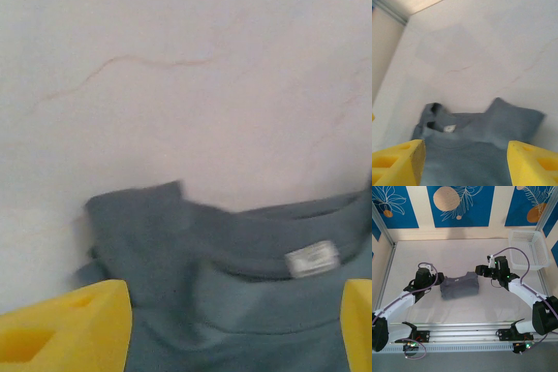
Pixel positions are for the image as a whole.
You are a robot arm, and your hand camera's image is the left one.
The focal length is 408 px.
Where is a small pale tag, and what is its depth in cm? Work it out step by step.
Location: (312, 259)
Edge pixels: (308, 246), (317, 274)
Size in the image = √((317 − 308)² + (274 − 246)²) = 29 px
Real size ≈ 1.6 cm
Distance from the camera = focal length × real size / size in the image = 408 × 1.6 / 29 = 22.5 cm
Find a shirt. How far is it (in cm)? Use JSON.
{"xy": [250, 314], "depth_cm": 19.6}
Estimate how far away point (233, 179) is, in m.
0.267
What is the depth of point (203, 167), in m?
0.259
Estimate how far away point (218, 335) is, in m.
0.190
